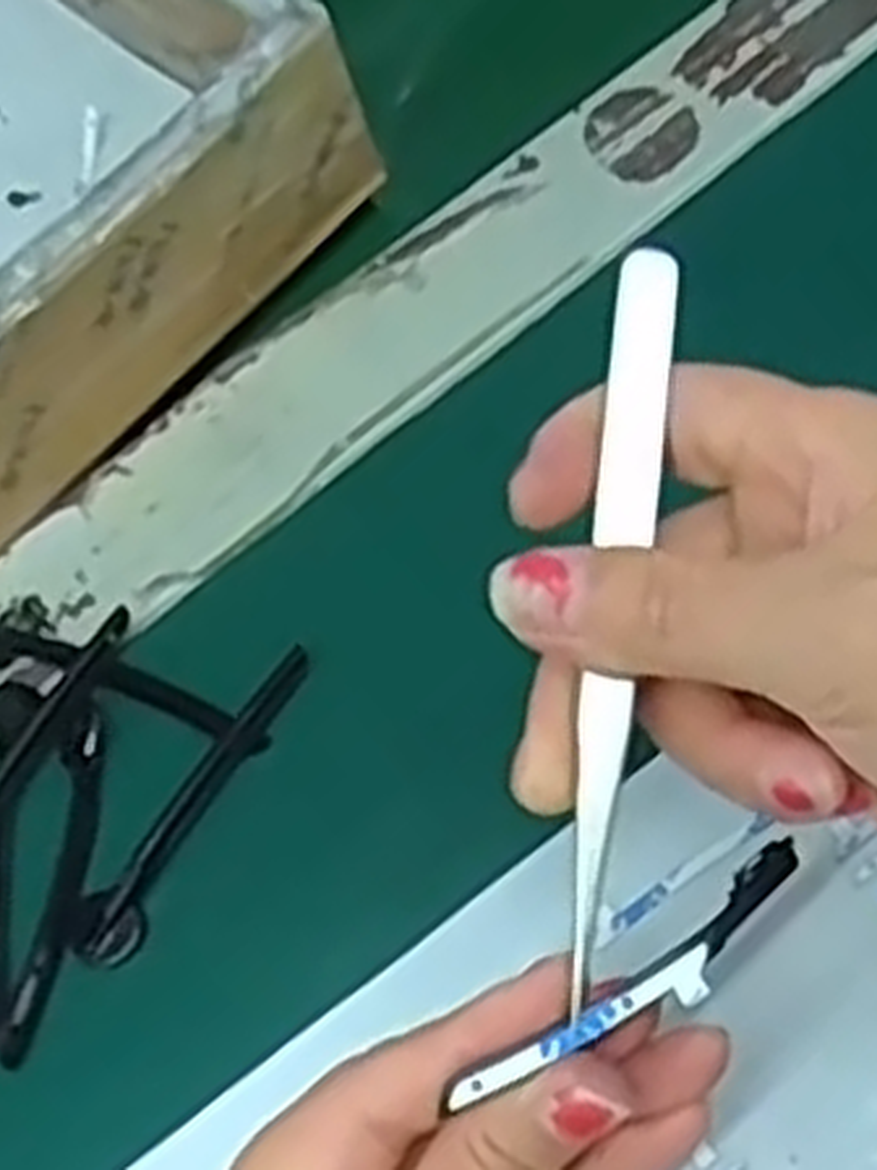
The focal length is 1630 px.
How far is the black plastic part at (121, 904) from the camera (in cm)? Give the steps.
Edges: (296, 646), (94, 967)
Real size across the view ≈ 7.8 cm
Apparent size = √((296 − 94)² + (967 − 646)²) = 379 px
Distance from the camera = focal length × real size / apparent size = 1630 × 7.8 / 379 = 33.5 cm
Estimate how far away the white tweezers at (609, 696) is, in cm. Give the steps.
Edges: (653, 246), (575, 1020)
Real size across the view ≈ 12.7 cm
Apparent size = √((653 − 575)² + (1020 − 246)²) = 778 px
Distance from the camera = focal length × real size / apparent size = 1630 × 12.7 / 778 = 26.6 cm
